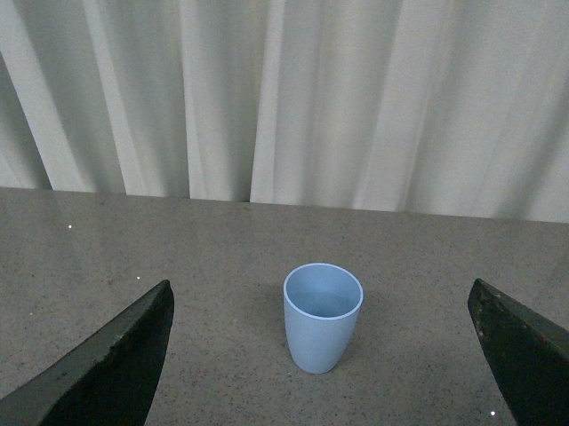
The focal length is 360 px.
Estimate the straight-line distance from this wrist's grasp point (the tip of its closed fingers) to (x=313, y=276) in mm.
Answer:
295

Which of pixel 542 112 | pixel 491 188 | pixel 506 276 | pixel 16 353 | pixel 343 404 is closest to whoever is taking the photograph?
pixel 343 404

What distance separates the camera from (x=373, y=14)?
0.53 meters

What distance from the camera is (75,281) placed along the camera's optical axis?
50.3 centimetres

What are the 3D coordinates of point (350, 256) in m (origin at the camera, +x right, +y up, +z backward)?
(0.107, -0.062, -0.570)

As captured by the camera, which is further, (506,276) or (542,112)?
(542,112)

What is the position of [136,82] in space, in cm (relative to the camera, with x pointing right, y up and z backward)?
(-24.9, 23.0, -59.4)

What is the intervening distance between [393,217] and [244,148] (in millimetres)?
314

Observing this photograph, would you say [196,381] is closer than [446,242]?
Yes

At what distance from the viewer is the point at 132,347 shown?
7.7cm

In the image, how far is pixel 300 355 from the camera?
1.224 ft

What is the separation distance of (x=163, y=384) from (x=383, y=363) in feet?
0.80

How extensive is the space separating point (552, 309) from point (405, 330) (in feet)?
0.72

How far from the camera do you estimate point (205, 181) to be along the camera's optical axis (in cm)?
69.3

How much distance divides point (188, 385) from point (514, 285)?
47.1 cm

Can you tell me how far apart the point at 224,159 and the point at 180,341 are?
0.35m

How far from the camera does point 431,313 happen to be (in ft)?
1.53

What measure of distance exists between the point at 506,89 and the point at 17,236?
2.733ft

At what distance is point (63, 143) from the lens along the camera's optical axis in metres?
0.67

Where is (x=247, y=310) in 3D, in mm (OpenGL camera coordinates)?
(-48, -121, -466)

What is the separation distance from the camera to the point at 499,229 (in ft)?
2.13

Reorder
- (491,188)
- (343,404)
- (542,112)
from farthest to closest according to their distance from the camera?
(491,188), (542,112), (343,404)

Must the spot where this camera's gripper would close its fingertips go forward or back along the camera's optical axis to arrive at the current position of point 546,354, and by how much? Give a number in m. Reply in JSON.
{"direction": "back", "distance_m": 0.028}

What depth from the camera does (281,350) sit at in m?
0.41

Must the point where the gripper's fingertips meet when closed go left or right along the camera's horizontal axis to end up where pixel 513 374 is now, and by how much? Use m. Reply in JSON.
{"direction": "right", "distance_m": 0.045}

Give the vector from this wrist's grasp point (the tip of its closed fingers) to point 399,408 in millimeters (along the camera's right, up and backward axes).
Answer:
(108, -171, -253)

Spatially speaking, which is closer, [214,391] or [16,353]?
[214,391]
